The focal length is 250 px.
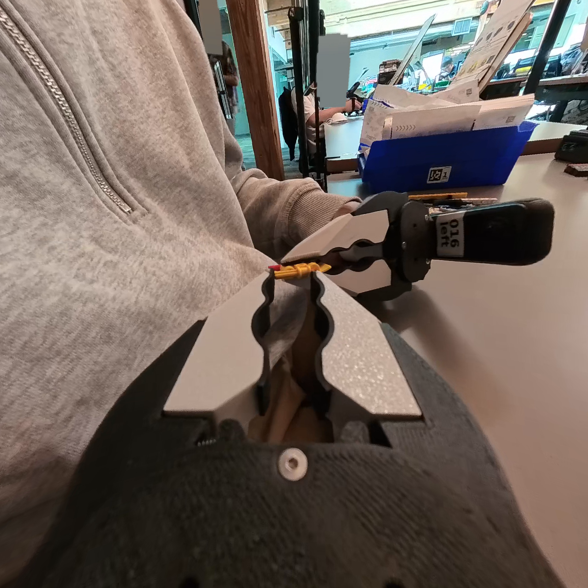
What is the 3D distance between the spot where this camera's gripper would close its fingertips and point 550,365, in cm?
21.3

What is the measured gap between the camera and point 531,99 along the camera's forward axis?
0.41 metres

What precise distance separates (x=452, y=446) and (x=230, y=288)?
0.18m

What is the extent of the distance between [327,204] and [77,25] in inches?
8.89

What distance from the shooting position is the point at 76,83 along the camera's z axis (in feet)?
0.44

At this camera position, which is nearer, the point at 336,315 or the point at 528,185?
the point at 336,315

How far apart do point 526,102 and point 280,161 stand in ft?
5.38

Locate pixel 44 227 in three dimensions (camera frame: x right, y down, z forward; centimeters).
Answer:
(-11.4, -3.1, 11.3)

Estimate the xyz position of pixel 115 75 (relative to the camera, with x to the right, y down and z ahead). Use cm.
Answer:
(-11.5, -14.0, 15.9)

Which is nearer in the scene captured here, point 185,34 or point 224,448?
point 224,448

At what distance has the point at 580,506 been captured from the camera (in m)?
0.13

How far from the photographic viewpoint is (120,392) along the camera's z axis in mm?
118

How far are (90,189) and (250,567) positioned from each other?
18.0cm

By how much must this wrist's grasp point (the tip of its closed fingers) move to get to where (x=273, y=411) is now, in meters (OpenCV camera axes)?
(-0.018, 0.115, 0.057)

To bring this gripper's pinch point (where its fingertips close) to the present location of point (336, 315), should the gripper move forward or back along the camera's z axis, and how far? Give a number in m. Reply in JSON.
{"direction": "back", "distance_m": 0.056}

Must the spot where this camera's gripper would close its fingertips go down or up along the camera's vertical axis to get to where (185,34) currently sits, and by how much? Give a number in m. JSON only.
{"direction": "up", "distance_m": 0.239}

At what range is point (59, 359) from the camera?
98 mm

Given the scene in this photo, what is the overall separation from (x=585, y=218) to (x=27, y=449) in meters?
0.60

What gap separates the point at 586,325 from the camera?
8.47 inches

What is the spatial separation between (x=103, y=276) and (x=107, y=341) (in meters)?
0.04

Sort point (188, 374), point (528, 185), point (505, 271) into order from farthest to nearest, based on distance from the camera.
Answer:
1. point (528, 185)
2. point (505, 271)
3. point (188, 374)

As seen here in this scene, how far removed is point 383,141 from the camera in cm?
46.9

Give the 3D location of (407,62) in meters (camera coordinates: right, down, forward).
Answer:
(0.826, -1.682, 1.791)

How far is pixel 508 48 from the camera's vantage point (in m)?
0.84

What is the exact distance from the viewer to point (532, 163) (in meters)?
0.58

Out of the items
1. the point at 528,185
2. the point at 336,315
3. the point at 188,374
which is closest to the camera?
the point at 188,374

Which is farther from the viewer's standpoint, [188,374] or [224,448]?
[188,374]
